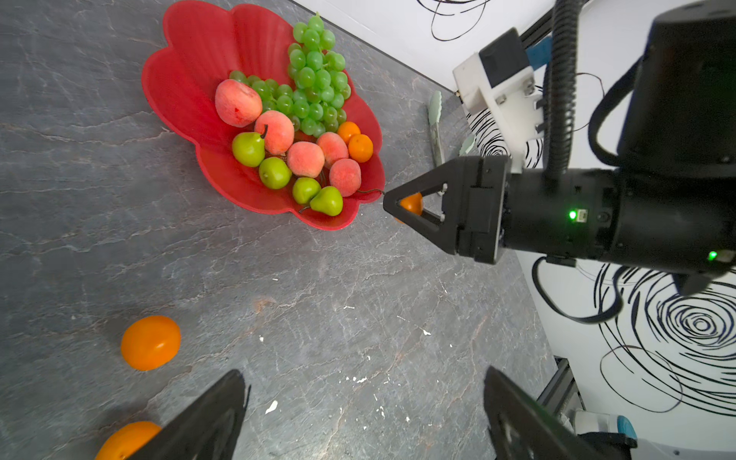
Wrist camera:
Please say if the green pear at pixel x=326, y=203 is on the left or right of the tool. Left.
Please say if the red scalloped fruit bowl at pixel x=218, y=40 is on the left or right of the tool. Left.
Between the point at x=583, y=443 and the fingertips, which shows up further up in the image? The fingertips.
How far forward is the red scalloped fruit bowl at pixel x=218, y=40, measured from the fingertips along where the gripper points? 26.0 centimeters.
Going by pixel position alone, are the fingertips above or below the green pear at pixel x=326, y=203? Below.
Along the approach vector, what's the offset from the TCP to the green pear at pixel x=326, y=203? 19.2 centimeters.
